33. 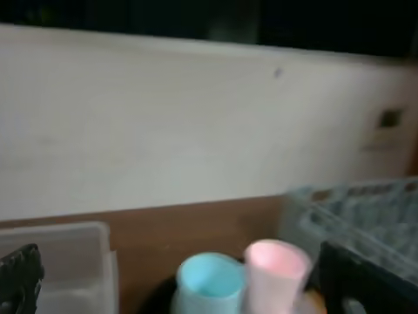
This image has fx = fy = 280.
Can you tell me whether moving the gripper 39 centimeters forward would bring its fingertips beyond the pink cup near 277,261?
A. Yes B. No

A

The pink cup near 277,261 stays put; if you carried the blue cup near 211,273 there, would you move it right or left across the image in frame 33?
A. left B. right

B

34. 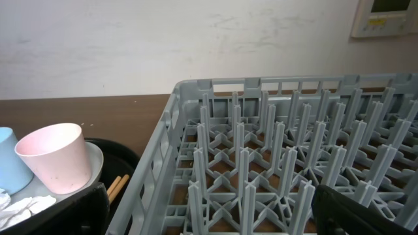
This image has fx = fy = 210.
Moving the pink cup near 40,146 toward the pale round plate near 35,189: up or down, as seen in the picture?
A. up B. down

B

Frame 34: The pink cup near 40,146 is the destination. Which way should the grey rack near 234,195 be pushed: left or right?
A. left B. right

A

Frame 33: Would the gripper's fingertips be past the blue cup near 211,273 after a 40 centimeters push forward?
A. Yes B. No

A

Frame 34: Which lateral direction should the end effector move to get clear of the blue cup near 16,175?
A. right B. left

A

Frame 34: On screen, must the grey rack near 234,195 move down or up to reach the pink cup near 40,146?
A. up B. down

A

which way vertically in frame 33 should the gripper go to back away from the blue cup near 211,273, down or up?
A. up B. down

A

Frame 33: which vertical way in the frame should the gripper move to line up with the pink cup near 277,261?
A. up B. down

B

